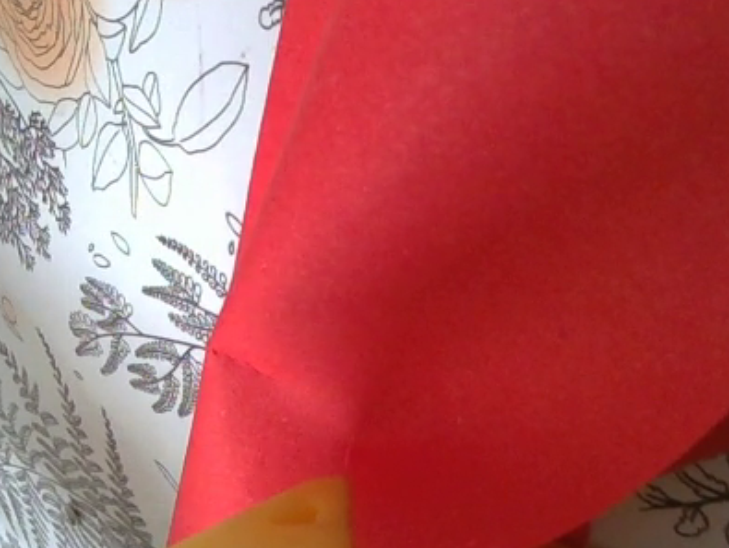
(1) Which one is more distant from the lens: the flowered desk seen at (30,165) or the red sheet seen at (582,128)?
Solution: The flowered desk.
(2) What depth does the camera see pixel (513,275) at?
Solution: 64 mm.
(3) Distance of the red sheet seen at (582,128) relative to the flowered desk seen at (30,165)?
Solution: 115 mm.
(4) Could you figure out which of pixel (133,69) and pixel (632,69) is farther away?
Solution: Pixel (133,69).
